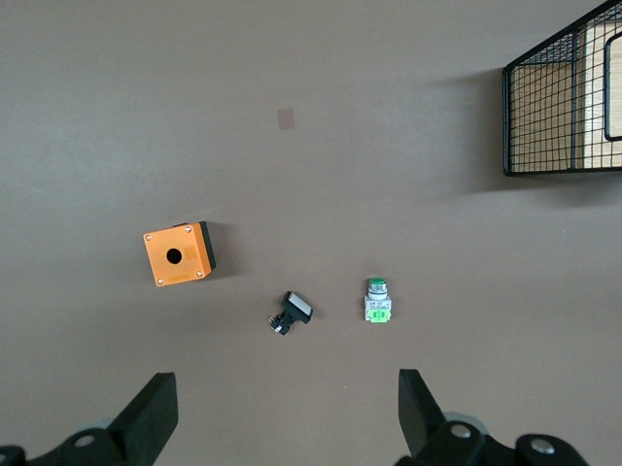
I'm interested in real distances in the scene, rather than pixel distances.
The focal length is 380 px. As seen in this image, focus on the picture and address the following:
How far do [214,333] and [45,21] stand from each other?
518 millimetres

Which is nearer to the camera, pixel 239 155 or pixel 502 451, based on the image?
pixel 502 451

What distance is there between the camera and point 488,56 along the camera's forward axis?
0.539m

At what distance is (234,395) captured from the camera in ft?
2.030

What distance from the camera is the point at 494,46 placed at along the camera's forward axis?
0.537 m

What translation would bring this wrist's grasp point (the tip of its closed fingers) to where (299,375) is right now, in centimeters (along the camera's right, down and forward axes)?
(-1.3, 16.3, 44.9)

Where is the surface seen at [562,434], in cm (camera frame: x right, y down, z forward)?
(41.7, 33.1, 62.7)

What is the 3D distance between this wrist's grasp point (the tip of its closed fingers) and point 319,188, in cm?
42.6

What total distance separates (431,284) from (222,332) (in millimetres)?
340

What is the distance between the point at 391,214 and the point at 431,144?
0.119m

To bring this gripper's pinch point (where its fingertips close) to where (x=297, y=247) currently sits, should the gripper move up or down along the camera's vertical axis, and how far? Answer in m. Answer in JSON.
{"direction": "up", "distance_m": 0.047}

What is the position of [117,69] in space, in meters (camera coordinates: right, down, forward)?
(-0.286, -0.244, 0.543)

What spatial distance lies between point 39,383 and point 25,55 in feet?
1.680

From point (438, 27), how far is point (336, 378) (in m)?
0.554

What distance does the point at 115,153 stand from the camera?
561mm

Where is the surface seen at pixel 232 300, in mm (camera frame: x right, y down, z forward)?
(-128, 100, 594)

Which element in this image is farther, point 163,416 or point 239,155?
point 239,155

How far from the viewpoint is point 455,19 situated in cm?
53.2

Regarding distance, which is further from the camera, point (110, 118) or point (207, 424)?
point (207, 424)

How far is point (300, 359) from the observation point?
60.9 cm

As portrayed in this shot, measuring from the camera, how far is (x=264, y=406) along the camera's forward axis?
621mm

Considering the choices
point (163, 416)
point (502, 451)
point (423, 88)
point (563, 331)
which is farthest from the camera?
point (563, 331)

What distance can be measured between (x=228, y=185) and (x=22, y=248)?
340 millimetres

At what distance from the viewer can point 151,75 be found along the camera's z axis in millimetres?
544

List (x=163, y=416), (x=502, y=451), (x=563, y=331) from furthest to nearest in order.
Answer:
(x=563, y=331)
(x=163, y=416)
(x=502, y=451)

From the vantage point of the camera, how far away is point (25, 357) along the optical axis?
1.999ft

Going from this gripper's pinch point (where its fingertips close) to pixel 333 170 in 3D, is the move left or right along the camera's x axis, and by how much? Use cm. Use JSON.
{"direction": "right", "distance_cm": 4.0}
